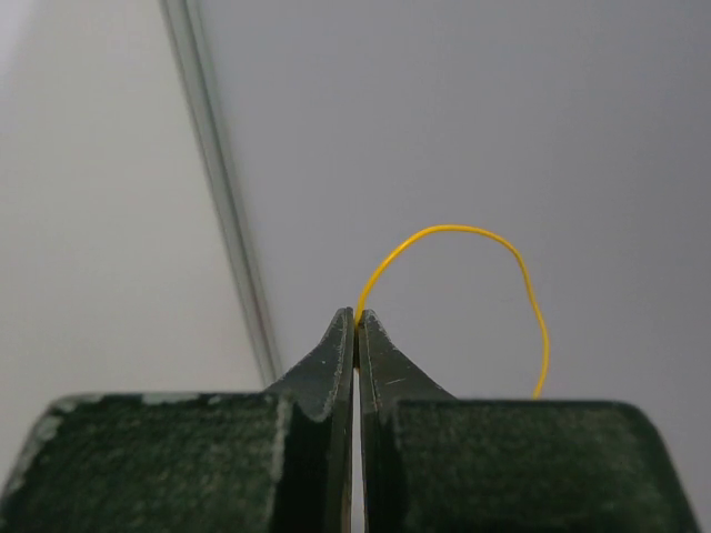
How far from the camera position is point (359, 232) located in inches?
20.20

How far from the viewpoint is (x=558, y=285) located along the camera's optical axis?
0.458 metres

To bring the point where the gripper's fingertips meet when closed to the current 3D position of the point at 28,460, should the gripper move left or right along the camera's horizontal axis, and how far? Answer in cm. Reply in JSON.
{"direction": "left", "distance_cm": 2.3}

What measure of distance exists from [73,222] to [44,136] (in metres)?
0.098

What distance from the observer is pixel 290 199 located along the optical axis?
1.746 feet

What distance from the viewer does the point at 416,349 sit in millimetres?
564

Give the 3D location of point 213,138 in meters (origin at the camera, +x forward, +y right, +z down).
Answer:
(0.531, -0.180, -0.161)

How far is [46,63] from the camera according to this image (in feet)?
1.438

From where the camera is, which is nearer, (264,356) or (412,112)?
(412,112)

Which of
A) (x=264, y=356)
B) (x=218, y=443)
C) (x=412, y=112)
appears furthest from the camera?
(x=264, y=356)

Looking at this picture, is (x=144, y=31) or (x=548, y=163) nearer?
(x=548, y=163)

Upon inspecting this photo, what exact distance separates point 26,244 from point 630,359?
679 mm

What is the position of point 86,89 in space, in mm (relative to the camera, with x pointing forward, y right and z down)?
(466, -298, -196)

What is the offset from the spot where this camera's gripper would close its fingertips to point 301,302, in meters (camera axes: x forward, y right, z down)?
(0.447, -0.080, 0.028)

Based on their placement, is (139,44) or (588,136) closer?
(588,136)

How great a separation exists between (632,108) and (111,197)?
0.554 metres

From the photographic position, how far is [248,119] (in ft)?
1.663

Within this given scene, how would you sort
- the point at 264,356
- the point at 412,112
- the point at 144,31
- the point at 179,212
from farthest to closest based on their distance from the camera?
1. the point at 264,356
2. the point at 179,212
3. the point at 144,31
4. the point at 412,112

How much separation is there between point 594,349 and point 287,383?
48.3 cm

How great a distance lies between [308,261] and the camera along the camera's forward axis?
0.562 metres

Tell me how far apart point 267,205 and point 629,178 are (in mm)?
398

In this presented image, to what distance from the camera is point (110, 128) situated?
49.1cm

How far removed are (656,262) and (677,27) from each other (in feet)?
0.667

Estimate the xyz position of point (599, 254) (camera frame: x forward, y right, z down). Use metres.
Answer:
(0.431, 0.239, -0.015)

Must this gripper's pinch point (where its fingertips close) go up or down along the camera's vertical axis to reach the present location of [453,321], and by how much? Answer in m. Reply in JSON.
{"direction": "down", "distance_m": 0.045}

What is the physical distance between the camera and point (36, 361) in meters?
0.520

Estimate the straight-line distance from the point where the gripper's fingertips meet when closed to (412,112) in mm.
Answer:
334
